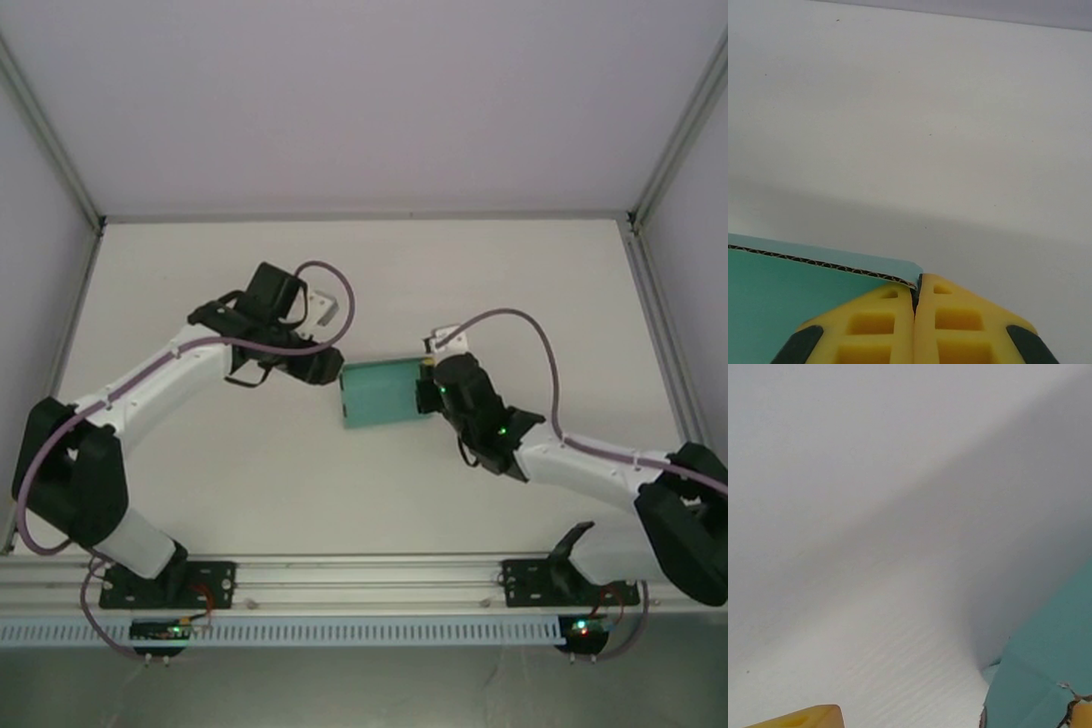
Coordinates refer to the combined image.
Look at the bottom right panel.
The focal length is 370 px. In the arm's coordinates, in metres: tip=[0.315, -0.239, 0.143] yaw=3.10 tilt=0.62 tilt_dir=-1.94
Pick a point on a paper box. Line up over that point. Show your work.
Paper box: at (1021, 714)
Where the gripper would land: (903, 672)
Offset right in the image ≈ 0.027 m
Offset up in the image ≈ -0.003 m
Image right, in the arm's axes = (cos(yaw), sin(yaw)) = (cos(3.10), sin(3.10)) = (-0.999, 0.042)
Image up, in the arm's axes = (-sin(yaw), cos(yaw)) = (-0.042, -0.999)
Move = offset right × image right + offset up × image up = 0.027 × (-0.999, 0.042) + (-0.003) × (-0.042, -0.999) = (-0.027, 0.004) m
Target = tip + move = (0.315, -0.239) + (-0.027, 0.004) = (0.288, -0.235) m
Distance to move = √((-0.027)² + 0.004²) = 0.027 m
Lined up before moving (within 0.02 m)? 0.027 ≥ 0.02, so no
